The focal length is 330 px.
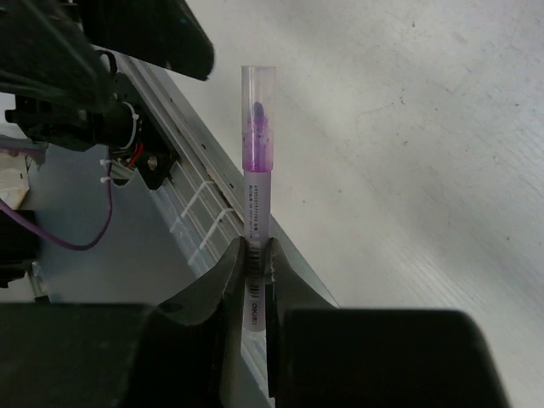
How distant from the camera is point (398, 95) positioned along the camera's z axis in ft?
0.851

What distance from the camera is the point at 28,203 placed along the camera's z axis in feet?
2.533

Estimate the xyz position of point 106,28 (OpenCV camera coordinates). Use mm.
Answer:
(-77, -84, 153)

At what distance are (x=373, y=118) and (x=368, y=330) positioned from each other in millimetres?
264

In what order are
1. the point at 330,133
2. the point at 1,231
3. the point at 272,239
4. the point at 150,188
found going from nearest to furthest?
the point at 272,239 → the point at 330,133 → the point at 150,188 → the point at 1,231

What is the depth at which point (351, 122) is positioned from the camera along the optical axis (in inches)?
11.16

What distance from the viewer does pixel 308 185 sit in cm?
31.0

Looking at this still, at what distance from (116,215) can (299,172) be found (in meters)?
0.349

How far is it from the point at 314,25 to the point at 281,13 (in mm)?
45

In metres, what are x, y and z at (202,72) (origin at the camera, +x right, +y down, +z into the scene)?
(-0.030, -0.059, 0.143)

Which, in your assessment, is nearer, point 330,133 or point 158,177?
point 330,133

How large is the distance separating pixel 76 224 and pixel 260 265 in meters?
0.593

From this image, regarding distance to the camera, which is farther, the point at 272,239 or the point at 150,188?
the point at 150,188

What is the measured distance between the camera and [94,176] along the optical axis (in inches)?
22.38

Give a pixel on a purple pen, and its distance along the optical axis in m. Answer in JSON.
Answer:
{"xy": [257, 217], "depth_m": 0.135}

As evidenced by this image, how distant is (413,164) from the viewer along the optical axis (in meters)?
0.253

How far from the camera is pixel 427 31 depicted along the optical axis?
245mm

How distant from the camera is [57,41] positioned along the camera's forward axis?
92mm
